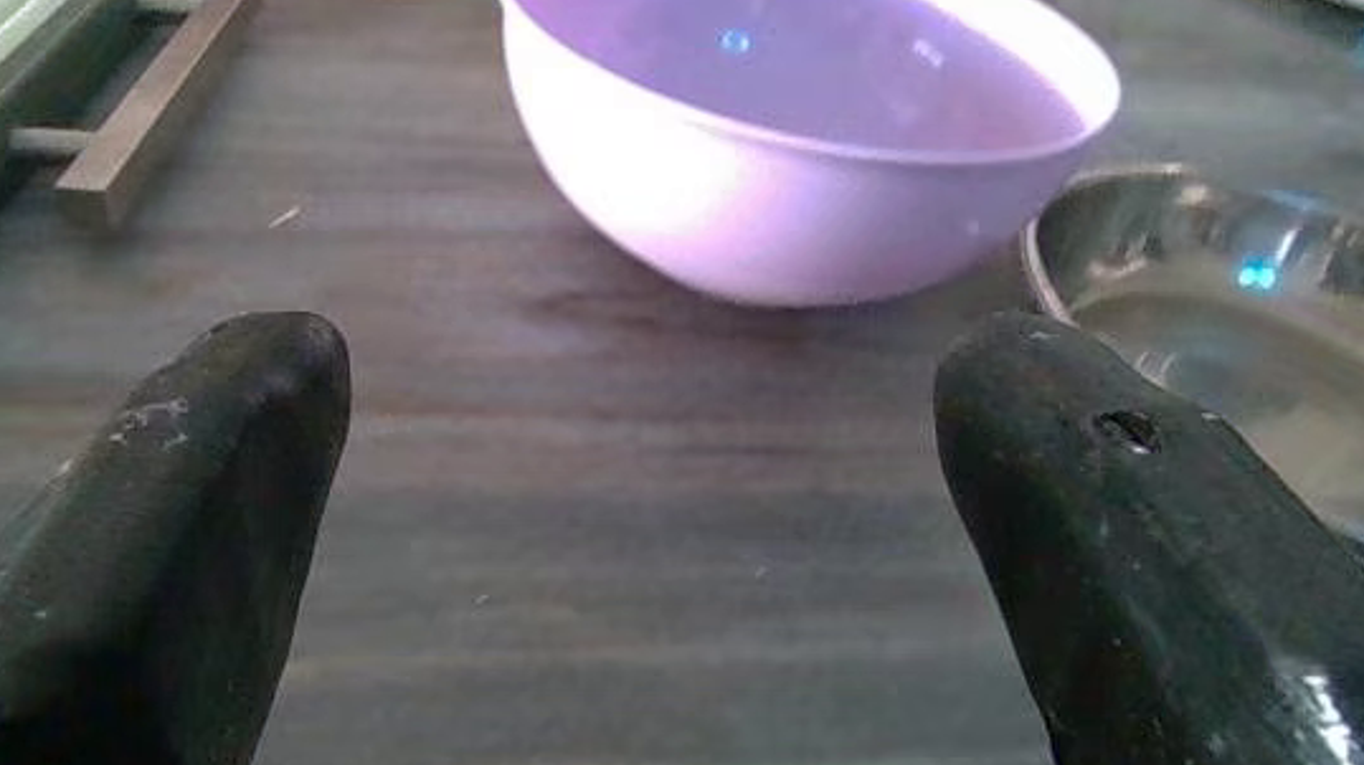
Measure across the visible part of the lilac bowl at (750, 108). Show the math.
Real size ~ 11.6 cm
Edge pixels: (508, 81), (1090, 146)
Apparent size = sqrt((1090 - 508)**2 + (146 - 81)**2) = 586 px
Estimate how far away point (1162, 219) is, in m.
0.26
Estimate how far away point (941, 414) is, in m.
0.10
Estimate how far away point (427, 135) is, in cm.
28.9
